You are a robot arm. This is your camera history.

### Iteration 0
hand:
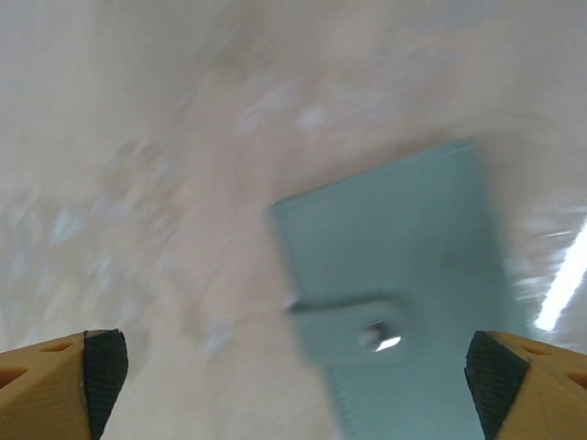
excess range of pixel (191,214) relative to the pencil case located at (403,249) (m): 0.039
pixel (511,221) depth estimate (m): 0.126

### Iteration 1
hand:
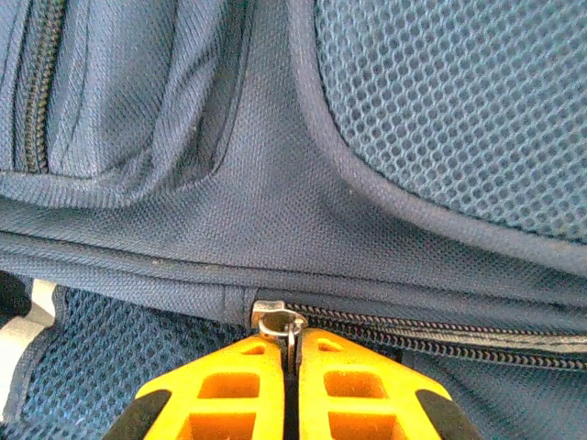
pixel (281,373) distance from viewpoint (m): 0.070
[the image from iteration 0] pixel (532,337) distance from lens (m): 0.129
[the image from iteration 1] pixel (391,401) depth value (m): 0.060
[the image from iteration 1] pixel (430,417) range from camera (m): 0.056
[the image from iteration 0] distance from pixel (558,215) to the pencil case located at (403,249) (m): 0.054
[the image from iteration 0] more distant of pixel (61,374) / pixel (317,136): pixel (317,136)
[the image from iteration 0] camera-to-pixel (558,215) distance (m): 0.122
